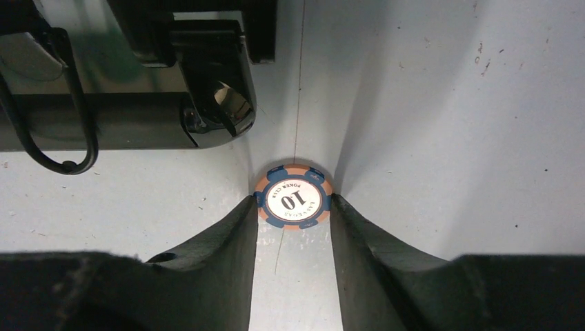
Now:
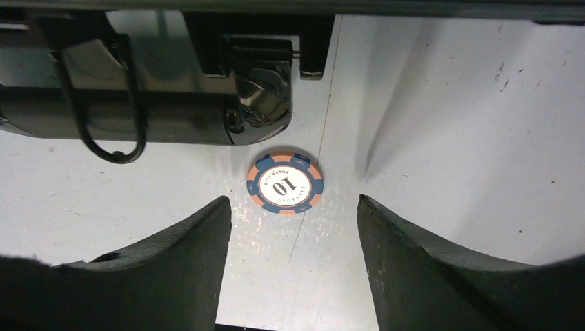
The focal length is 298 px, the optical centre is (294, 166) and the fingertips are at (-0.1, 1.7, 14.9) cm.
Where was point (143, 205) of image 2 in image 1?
[112, 220]
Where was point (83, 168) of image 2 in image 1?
[42, 184]
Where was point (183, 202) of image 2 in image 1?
[155, 215]
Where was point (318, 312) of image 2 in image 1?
[311, 325]
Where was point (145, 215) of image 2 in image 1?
[115, 231]
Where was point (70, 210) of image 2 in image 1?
[33, 231]
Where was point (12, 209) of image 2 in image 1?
out of view
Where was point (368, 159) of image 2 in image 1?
[346, 156]
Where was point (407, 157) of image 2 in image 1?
[389, 152]
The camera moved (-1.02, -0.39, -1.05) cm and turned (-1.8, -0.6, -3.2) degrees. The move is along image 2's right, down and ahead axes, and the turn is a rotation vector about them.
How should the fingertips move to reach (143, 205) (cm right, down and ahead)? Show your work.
In image 1: (112, 220)
Lens distortion: small
Corrected for the turn = (112, 220) rotated by (1.8, 0.6, 3.2) degrees = (115, 200)
Parallax in x = 115 - 143 = -28 px
Pixels from centre = 115 - 294 = -179 px
Depth = (focal length × move right - pixels from centre × move ahead) / parallax = (298 × (-1.02) - (-179) × (-1.05)) / (-28) = (-303.96 - 187.95) / (-28) = -491.91 / (-28) = 17.6 cm
Right of the camera = (x - centre x) × depth / focal length = (143 - 294) × 17.6 / 298 = -8.9 cm
Down from the camera = (y - centre y) × depth / focal length = (205 - 166) × 17.6 / 298 = 2.3 cm
Offset = (right, down, depth) - fingertips = (-8.9, 2.3, 17.6) - (-0.1, 1.7, 14.9) = (-8.8, 0.6, 2.7) cm
Is that point where the fingertips would close? no
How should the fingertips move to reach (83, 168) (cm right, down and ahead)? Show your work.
In image 1: (42, 184)
Lens distortion: small
Corrected for the turn = (42, 184) rotated by (1.8, 0.6, 3.2) degrees = (47, 161)
Parallax in x = 47 - 83 = -36 px
Pixels from centre = 47 - 294 = -247 px
Depth = (focal length × move right - pixels from centre × move ahead) / parallax = (298 × (-1.02) - (-247) × (-1.05)) / (-36) = (-303.96 - 259.35) / (-36) = -563.31 / (-36) = 15.6 cm
Right of the camera ≈ -11.2 cm
Down from the camera ≈ 0.1 cm
Offset = (right, down, depth) - fingertips = (-11.2, 0.1, 15.6) - (-0.1, 1.7, 14.9) = (-11.1, -1.6, 0.7) cm
Is that point where the fingertips would close? no
